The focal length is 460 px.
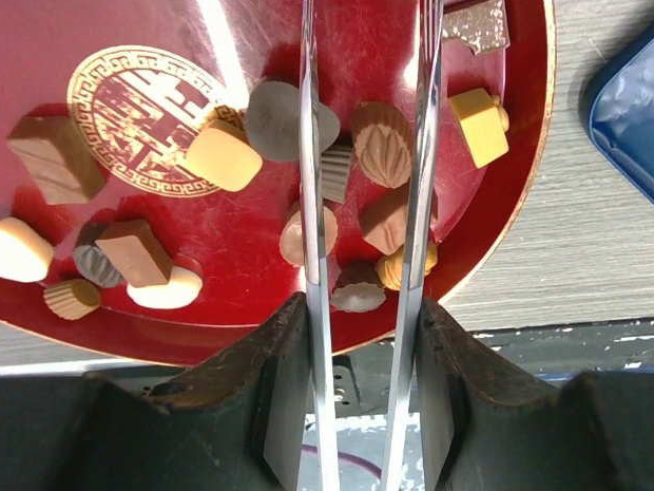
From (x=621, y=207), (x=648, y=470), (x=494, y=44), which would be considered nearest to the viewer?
(x=648, y=470)

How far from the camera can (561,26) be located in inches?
6.22

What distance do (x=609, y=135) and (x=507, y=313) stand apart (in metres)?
0.13

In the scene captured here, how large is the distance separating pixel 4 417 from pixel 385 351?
29.3cm

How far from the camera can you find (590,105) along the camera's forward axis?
0.556ft

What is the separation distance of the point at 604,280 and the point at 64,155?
11.04 inches

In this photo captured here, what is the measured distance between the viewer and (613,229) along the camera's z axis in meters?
0.22

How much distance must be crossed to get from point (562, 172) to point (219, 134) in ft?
0.50

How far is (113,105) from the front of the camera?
0.19m

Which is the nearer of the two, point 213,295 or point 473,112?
point 473,112

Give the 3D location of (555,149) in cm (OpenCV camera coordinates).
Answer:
(10.1, -4.3, 19.4)

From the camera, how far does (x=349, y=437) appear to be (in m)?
0.39

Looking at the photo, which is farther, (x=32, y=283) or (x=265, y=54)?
(x=32, y=283)

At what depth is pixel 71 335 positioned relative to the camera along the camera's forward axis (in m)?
0.27

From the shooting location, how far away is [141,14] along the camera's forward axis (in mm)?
164

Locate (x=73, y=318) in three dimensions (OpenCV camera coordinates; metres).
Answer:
(-0.141, 0.041, 0.267)

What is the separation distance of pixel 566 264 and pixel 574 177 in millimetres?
62

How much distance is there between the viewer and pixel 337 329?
0.881ft

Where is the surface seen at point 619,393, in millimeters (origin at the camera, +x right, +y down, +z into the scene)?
(22, 11, 32)

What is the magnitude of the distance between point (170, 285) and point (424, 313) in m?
0.17

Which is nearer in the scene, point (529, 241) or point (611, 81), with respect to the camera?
point (611, 81)

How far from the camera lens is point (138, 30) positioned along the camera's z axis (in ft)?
0.55

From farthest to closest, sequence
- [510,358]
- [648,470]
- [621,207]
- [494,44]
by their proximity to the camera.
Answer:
[510,358] > [621,207] > [494,44] > [648,470]
